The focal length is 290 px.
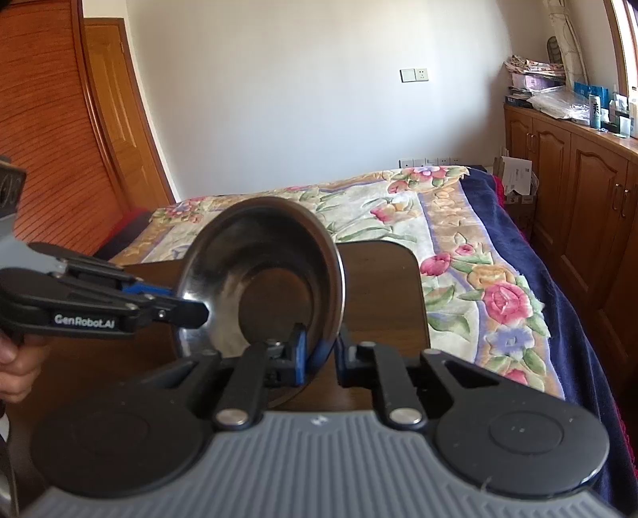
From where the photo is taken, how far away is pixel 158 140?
194.2 centimetres

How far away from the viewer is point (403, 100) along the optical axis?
157.4cm

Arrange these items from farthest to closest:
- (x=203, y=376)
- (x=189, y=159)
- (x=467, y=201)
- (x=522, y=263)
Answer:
1. (x=189, y=159)
2. (x=467, y=201)
3. (x=522, y=263)
4. (x=203, y=376)

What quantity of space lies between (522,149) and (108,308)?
1900 mm

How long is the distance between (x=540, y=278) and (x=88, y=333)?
2.484ft

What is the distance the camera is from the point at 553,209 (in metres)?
1.111

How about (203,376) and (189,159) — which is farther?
(189,159)

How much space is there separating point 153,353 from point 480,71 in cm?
204.6

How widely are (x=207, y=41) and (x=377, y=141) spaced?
4.560 feet

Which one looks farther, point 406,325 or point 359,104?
point 359,104

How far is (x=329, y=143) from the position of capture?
71.60 inches

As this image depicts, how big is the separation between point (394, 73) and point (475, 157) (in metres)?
0.767

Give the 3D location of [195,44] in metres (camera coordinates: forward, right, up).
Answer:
(1.486, -0.888, 1.525)

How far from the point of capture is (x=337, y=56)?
147.7cm

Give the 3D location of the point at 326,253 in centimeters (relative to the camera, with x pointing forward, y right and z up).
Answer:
(13.1, 0.2, 0.4)

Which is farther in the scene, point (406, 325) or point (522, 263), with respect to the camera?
point (522, 263)

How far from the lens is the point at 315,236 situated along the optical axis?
13.6 cm

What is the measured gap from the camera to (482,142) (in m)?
1.609

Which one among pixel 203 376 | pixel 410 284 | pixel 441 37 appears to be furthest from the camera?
pixel 441 37

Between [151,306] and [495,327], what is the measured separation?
52.5 cm

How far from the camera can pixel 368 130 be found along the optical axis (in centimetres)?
172.9

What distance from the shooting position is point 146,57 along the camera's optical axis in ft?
5.050

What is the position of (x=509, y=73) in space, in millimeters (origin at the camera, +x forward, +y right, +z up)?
(1272, 1172, 1182)
